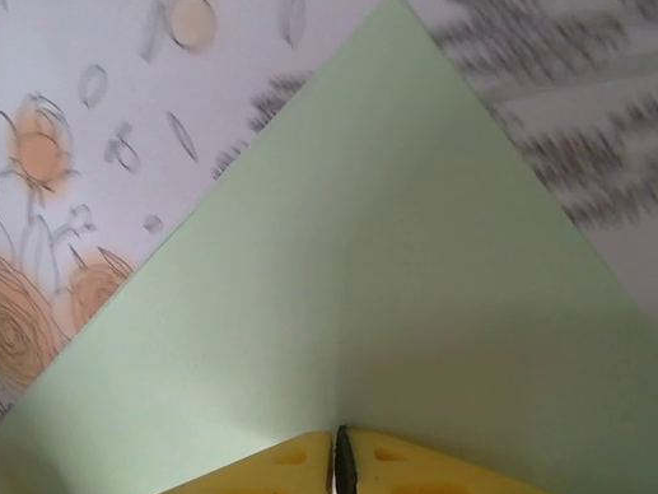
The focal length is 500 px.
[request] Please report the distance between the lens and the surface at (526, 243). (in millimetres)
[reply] 67 millimetres
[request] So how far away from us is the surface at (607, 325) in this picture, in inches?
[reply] 2.6 inches
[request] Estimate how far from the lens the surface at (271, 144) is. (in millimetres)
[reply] 80 millimetres
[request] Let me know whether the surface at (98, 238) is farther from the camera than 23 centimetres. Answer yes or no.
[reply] no
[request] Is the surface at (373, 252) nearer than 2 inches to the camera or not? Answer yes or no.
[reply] no
